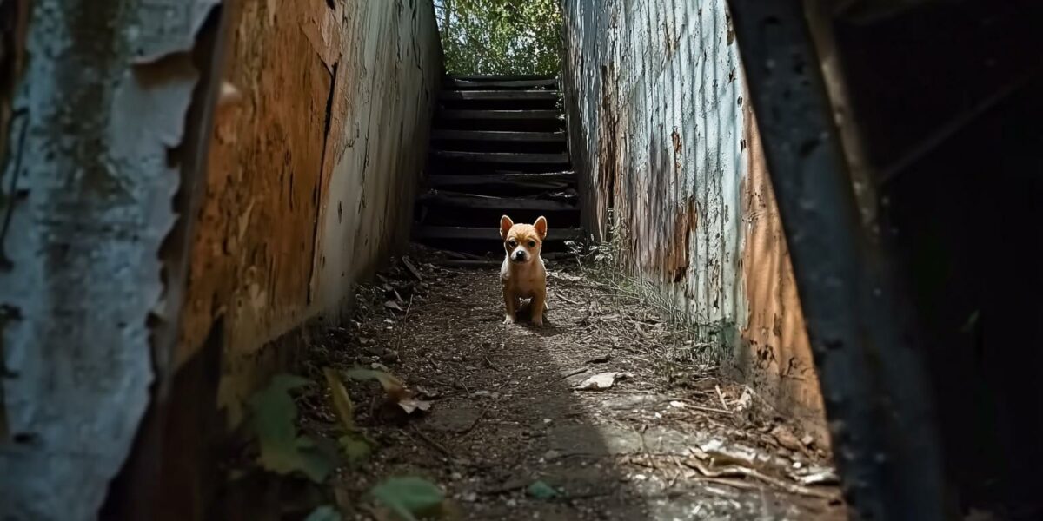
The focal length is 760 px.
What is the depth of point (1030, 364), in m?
1.132
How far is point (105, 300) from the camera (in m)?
0.912
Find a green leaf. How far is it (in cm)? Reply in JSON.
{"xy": [285, 431], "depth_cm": 107.8}
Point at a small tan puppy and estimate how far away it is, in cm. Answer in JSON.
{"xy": [523, 267], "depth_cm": 246.7}
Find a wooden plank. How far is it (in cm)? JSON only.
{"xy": [488, 233], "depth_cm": 359.8}
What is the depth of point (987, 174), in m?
1.129
